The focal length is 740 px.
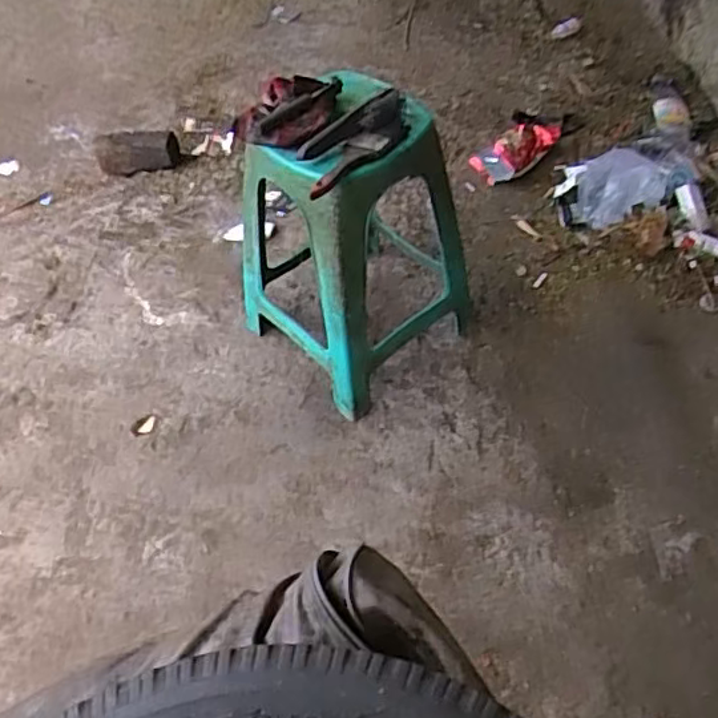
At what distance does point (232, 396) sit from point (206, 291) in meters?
0.284

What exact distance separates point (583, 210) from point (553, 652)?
87.3 centimetres

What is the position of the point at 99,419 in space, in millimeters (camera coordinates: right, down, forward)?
(-477, 111, 1358)

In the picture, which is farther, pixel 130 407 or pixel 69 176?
pixel 69 176

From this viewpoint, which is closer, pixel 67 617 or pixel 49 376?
pixel 67 617

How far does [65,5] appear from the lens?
97.78 inches

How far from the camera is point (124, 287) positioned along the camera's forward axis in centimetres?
155.9

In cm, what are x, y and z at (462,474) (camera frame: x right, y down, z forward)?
(17.5, 19.5, 125.5)

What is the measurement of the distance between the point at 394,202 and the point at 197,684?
4.445 feet

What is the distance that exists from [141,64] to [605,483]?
1704 millimetres

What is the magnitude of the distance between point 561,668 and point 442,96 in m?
1.429

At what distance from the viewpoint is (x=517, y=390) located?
134.3cm

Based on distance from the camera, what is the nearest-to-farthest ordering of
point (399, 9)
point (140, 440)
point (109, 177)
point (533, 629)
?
point (533, 629)
point (140, 440)
point (109, 177)
point (399, 9)

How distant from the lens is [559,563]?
1163 millimetres

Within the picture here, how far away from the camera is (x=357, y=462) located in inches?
50.33

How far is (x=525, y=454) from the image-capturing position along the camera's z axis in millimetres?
1267

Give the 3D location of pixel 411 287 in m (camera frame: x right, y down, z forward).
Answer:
(0.107, -0.144, 1.501)

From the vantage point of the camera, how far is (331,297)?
3.820 ft

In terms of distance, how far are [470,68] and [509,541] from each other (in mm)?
1362

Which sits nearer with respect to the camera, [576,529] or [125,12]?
[576,529]

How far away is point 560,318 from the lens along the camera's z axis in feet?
4.743

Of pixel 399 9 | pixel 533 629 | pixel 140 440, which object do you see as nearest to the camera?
pixel 533 629

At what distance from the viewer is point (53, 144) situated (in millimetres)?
2008
